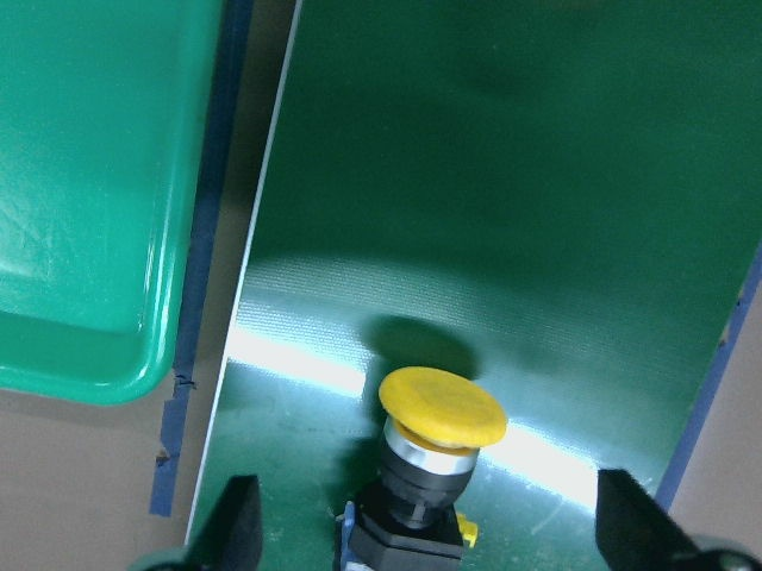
Checking: how far is the yellow button near column 435, row 403 from my camera right now? Report lengths in centimeters. Answer in a sentence. The distance between the lens and the yellow button near column 435, row 403 is 16.2 cm.
what's the in-plane offset to the yellow button near column 435, row 403 from the tool tip's line
Report lengths in centimeters. Answer in a sentence. The lateral and vertical move bringing the gripper in line with the yellow button near column 435, row 403 is 0.3 cm right and 2.4 cm up.
